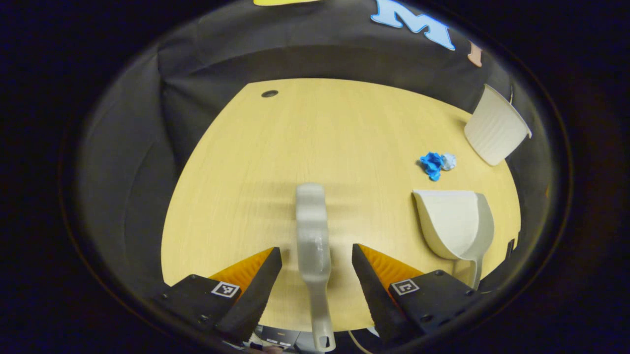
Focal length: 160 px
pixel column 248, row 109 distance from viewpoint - 0.374 metres.
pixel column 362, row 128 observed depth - 0.325 metres.
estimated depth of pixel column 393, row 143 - 0.304 metres.
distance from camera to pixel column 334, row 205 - 0.236 metres.
